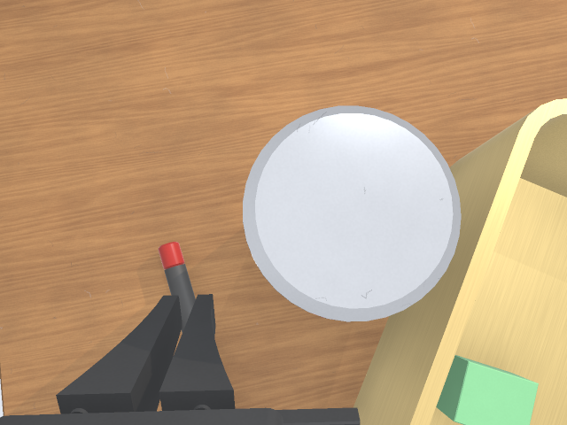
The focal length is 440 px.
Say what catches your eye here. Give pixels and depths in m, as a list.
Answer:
- block (485, 395): 0.211 m
- can (351, 213): 0.129 m
- bin (509, 289): 0.244 m

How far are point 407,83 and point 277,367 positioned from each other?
18.1 centimetres

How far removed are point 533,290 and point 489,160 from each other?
9.6 cm

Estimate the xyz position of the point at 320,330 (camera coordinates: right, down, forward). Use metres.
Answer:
(0.020, 0.065, 0.243)

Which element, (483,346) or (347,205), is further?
(483,346)

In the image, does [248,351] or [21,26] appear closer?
[248,351]

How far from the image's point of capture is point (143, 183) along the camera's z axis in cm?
25.4

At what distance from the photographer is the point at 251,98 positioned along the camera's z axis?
262 millimetres

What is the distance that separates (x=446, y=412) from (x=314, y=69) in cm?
20.1

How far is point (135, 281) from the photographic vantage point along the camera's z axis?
9.67 inches

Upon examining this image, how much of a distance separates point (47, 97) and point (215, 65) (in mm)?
101

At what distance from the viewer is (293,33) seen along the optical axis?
26.9cm

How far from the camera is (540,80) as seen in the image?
0.871 ft

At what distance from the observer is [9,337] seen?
0.241 meters

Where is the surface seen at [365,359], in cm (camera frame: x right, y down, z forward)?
(4.5, 8.0, 24.0)

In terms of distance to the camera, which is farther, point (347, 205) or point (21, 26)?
point (21, 26)

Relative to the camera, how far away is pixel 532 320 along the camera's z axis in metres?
0.241

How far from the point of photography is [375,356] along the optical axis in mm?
237
